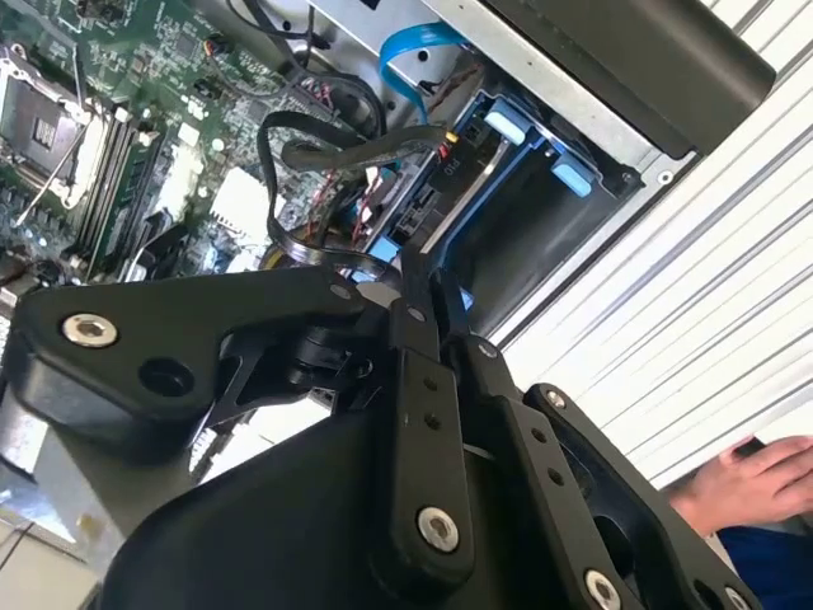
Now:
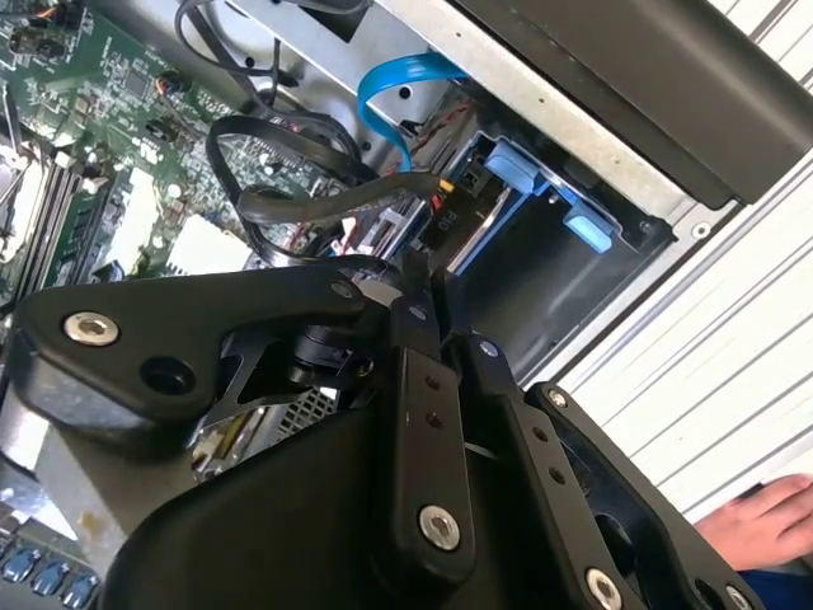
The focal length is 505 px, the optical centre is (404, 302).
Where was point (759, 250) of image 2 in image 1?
[759, 211]
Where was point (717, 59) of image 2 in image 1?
[679, 28]
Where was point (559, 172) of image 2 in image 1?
[547, 126]
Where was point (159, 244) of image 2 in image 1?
[203, 194]
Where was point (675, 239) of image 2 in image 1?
[643, 185]
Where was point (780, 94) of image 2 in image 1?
[733, 58]
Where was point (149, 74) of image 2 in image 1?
[197, 36]
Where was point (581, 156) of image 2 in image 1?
[562, 112]
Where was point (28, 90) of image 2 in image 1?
[91, 51]
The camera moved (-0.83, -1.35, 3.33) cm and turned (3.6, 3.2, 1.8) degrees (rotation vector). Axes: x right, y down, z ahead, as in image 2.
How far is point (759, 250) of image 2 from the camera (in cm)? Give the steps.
Match in image 1: (759, 211)
Lens distortion: small
With the camera's turn undone = (759, 211) rotated by (-3.6, -3.2, -1.8) degrees = (713, 236)
Parallax in x = 713 - 759 = -46 px
Pixels from centre = 713 - 404 = 309 px
Depth = (focal length · move right - pixels from centre · move ahead) / parallax = (505 · (-0.83) - 309 · 3.33) / (-46) = (-419.15 - 1028.97) / (-46) = -1448.12 / (-46) = 31.5 cm
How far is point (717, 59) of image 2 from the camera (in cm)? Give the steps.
Match in image 1: (679, 28)
Lens distortion: small
With the camera's turn undone = (679, 28) rotated by (-3.6, -3.2, -1.8) degrees = (628, 67)
Parallax in x = 628 - 717 = -89 px
Pixels from centre = 628 - 404 = 224 px
Depth = (focal length · move right - pixels from centre · move ahead) / parallax = (505 · (-0.83) - 224 · 3.33) / (-89) = (-419.15 - 745.92) / (-89) = -1165.07 / (-89) = 13.1 cm
